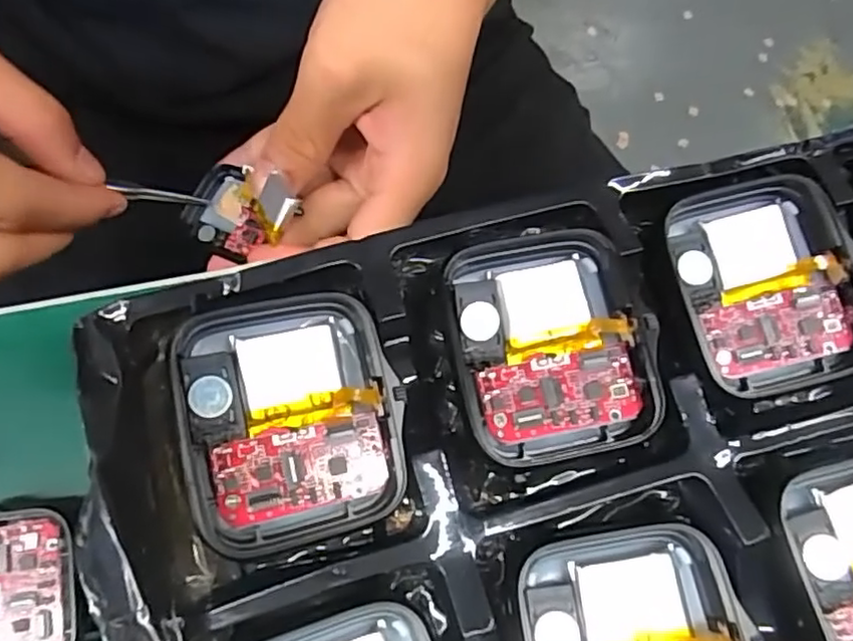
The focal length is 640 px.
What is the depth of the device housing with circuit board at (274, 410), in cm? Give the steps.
Endpoints: (265, 302), (312, 543)
Real span ≈ 4.3 cm
Apparent span = √((312 - 265)² + (543 - 302)²) = 246 px
Distance from the camera = focal length · real span / apparent span = 640 · 4.3 / 246 = 11.2 cm
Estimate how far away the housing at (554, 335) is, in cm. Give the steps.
Endpoints: (529, 236), (571, 459)
Real span ≈ 4.3 cm
Apparent span = √((571 - 529)² + (459 - 236)²) = 227 px
Distance from the camera = focal length · real span / apparent span = 640 · 4.3 / 227 = 12.1 cm
